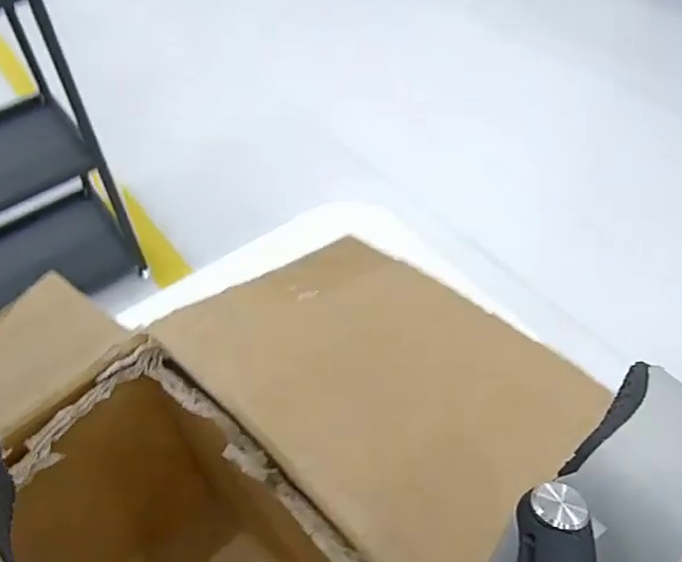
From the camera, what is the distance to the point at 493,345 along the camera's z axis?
0.222 metres

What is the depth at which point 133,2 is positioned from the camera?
228.1 cm

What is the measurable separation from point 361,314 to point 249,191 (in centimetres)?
139.1

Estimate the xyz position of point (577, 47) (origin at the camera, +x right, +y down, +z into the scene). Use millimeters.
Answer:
(766, -764, 1960)

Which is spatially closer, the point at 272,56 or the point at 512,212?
the point at 512,212

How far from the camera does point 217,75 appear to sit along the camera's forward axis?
194.3 centimetres

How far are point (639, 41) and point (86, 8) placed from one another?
6.694 ft

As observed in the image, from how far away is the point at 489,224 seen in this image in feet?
4.713

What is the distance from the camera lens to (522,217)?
4.747ft

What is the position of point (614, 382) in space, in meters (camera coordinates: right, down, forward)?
(0.536, 0.205, 1.125)

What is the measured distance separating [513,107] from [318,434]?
1.734 metres

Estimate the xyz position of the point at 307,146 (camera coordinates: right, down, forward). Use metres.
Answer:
(-0.114, -0.378, 1.677)

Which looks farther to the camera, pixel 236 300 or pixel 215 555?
pixel 215 555

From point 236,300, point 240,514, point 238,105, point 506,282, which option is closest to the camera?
point 236,300

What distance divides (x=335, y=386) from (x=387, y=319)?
1.60 inches

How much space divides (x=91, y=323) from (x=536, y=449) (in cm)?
18.9

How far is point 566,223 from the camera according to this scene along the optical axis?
1.428 m

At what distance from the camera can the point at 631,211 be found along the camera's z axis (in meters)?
1.448

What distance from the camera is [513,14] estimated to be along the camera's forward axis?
211.3 cm

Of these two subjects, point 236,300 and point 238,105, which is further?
point 238,105

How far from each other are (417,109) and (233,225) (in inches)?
27.06

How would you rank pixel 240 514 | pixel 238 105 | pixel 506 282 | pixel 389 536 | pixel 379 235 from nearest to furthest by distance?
pixel 389 536
pixel 240 514
pixel 379 235
pixel 506 282
pixel 238 105

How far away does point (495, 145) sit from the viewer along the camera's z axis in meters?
1.639
